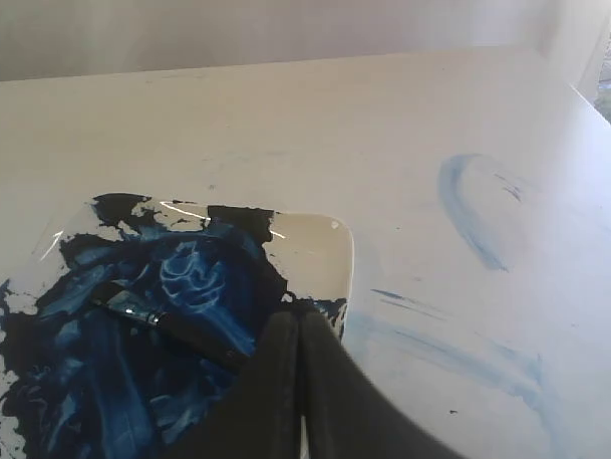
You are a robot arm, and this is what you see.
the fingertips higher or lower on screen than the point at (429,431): Higher
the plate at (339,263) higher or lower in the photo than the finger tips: Higher
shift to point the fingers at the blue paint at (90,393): Left by 116 millimetres, down by 123 millimetres
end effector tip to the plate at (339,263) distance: 218 millimetres
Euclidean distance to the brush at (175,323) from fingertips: 213 millimetres
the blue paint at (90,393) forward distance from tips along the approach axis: 138 millimetres
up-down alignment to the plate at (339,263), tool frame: Down by 72 millimetres
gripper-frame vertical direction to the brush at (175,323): Down
